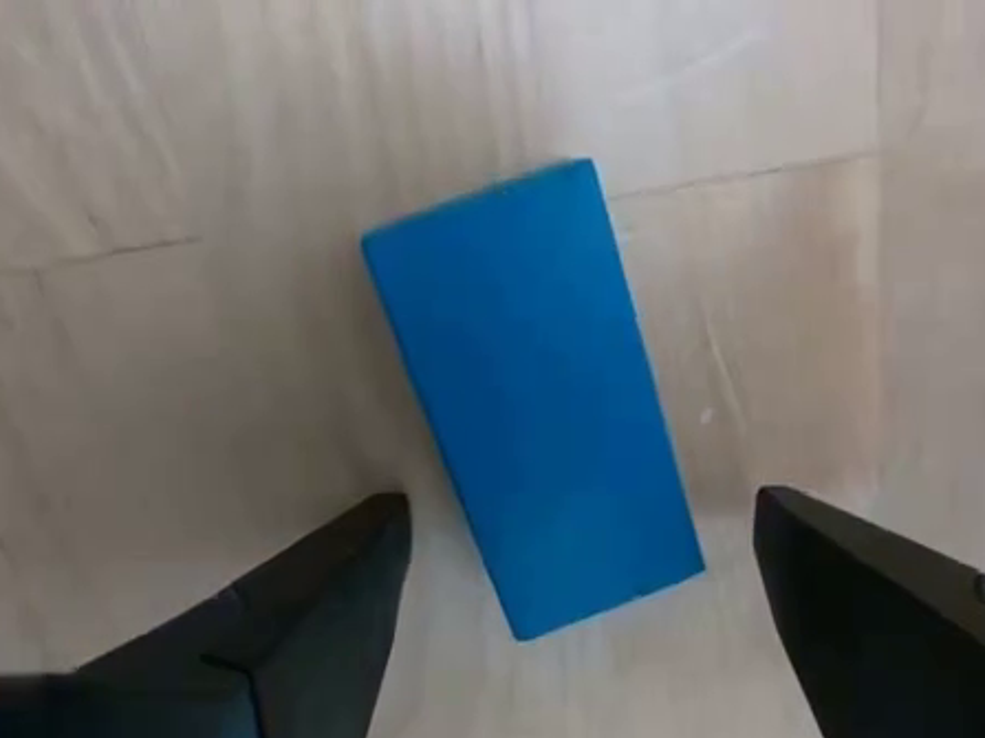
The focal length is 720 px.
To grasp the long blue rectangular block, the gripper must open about 2.7 centimeters.
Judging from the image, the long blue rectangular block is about 5.6 centimeters long.
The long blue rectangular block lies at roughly 8.3 centimeters from the camera.
